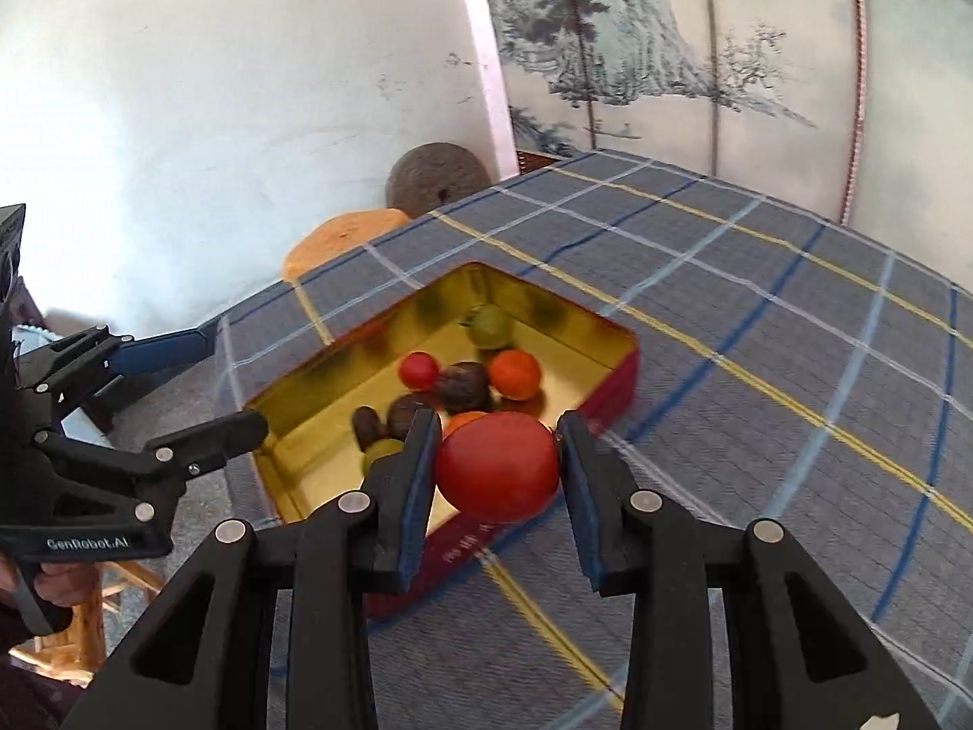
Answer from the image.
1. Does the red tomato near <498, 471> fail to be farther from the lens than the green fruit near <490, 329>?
yes
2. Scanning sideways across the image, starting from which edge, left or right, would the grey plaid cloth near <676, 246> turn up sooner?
right
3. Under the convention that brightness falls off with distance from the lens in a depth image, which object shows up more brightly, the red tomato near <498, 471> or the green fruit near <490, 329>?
the red tomato
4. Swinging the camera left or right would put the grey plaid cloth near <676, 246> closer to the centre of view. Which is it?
right
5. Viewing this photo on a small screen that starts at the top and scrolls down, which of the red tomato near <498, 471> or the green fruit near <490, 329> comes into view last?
the red tomato
